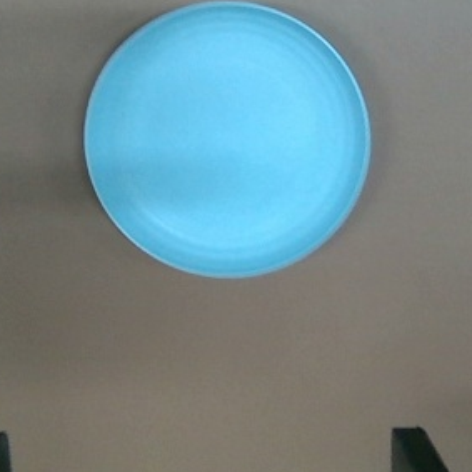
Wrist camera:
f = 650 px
please estimate depth for the blue plate
Approx. 18.7 inches.
Can I get the width of the blue plate?
Approx. 8.1 inches.
